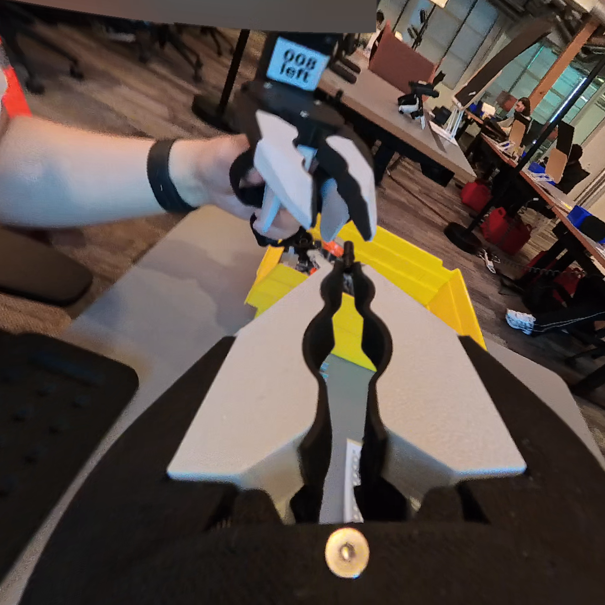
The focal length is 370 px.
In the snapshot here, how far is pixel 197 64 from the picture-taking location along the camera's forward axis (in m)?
3.156

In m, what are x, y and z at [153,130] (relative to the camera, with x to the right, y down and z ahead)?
(-0.820, -0.988, 2.229)

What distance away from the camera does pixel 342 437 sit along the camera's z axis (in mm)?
390

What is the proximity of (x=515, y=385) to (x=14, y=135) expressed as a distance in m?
0.427

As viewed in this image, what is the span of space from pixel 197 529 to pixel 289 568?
0.056 feet

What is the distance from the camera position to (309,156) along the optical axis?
26.9 cm

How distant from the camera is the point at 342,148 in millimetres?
247

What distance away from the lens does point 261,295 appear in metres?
0.424

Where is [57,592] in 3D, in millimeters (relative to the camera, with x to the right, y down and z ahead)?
(-32, 39, 56)

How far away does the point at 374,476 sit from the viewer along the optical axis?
0.358 metres

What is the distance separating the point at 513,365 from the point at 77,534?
28.62 inches

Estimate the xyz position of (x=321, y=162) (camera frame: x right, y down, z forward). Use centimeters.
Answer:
(1.5, -9.6, 25.1)

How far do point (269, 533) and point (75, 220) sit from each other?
15.52 inches

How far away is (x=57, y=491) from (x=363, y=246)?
46.1 cm

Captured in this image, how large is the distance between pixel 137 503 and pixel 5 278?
51.8cm

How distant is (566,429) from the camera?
6.5 cm

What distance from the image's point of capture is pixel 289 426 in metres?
0.074

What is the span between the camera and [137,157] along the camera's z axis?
34.4 centimetres
